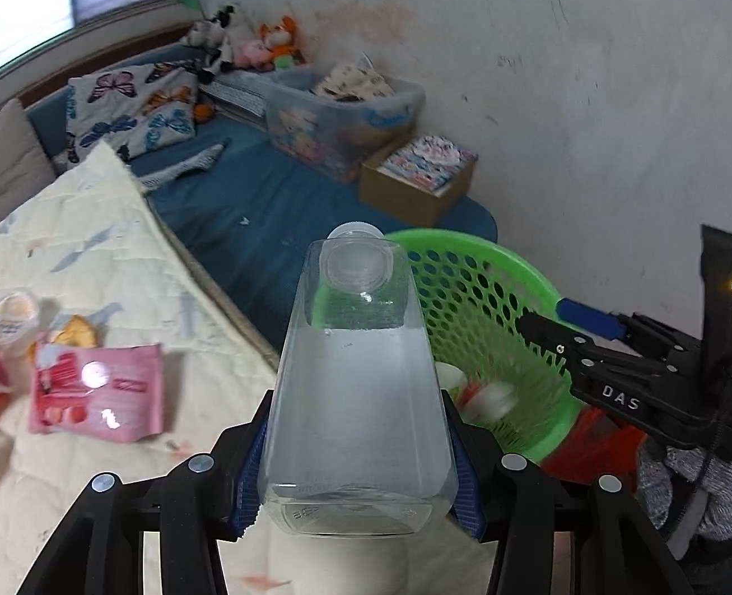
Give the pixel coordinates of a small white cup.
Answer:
[13,316]

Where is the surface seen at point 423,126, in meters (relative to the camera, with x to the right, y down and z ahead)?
(0.173, -0.504, 0.922)

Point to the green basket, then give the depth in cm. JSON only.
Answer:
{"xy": [500, 288], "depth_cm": 39.5}

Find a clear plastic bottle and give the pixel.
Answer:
(357, 400)

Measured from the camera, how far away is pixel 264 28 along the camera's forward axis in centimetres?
100.5

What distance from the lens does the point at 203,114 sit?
1.179 meters

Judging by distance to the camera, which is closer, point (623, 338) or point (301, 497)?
point (301, 497)

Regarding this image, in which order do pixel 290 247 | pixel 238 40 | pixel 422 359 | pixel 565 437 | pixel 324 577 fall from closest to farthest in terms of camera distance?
pixel 422 359, pixel 324 577, pixel 565 437, pixel 290 247, pixel 238 40

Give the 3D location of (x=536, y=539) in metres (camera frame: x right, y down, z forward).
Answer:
(0.034, 0.046, 0.049)

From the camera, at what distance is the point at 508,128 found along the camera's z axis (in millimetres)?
744

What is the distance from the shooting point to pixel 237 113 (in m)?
1.161

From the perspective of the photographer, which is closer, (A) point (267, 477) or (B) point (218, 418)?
(A) point (267, 477)

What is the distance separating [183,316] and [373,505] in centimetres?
22.2

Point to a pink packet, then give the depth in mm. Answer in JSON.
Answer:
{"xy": [97, 395], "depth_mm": 162}

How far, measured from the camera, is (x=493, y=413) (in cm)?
39.7

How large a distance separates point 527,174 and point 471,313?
1.808ft

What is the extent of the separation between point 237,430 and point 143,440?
0.154 meters

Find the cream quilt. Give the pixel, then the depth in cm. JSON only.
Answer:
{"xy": [75, 277], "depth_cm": 25.7}

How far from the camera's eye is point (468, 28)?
0.642m

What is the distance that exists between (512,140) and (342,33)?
0.664m

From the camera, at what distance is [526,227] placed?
0.860 metres

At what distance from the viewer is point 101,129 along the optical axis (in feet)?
3.066
